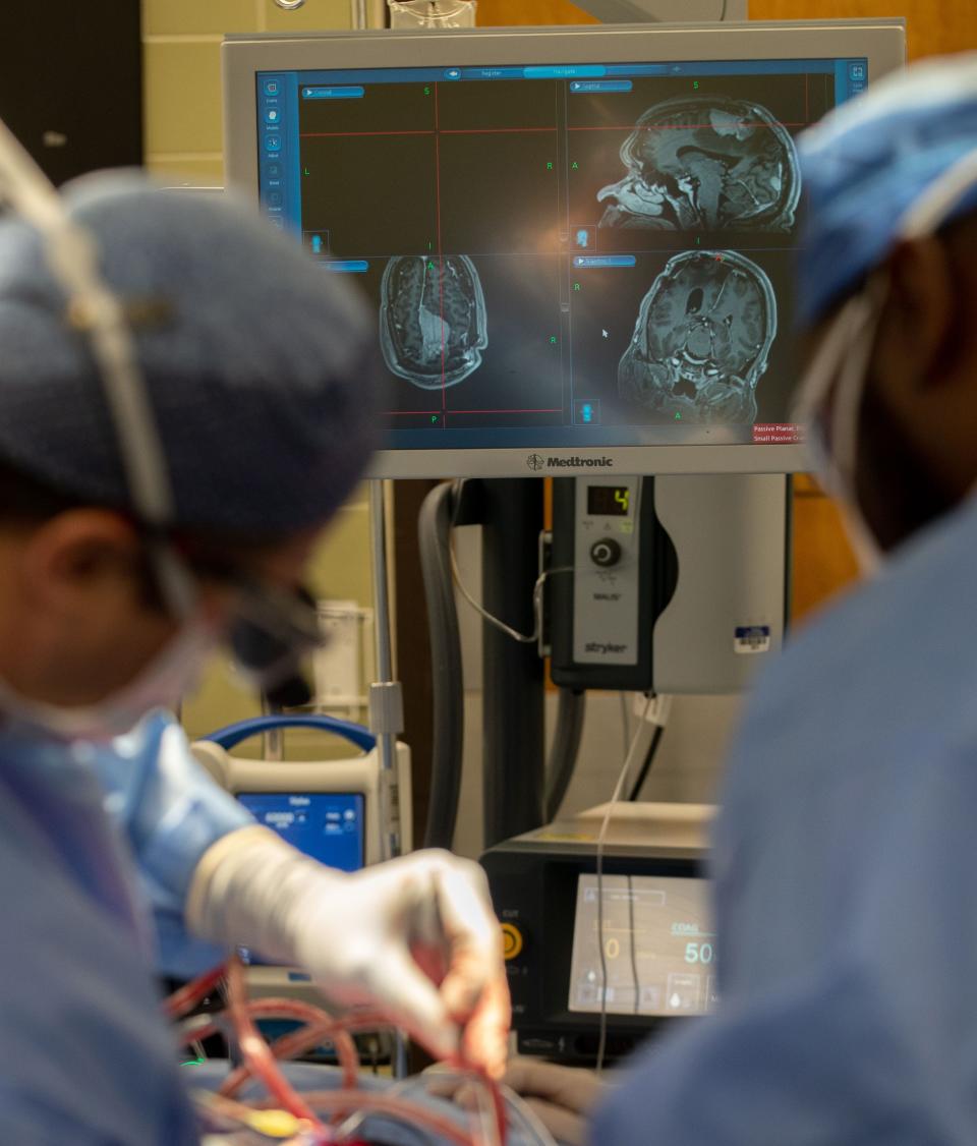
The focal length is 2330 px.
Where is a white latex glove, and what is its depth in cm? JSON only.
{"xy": [370, 935], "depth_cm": 144.4}
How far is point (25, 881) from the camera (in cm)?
116.8
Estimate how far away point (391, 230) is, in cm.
187.5
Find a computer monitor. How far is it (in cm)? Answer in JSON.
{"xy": [558, 226], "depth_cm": 185.8}
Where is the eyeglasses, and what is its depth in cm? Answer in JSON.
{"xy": [273, 630], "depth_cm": 122.4}
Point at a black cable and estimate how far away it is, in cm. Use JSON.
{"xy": [442, 665], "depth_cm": 200.8}
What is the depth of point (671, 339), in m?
1.863
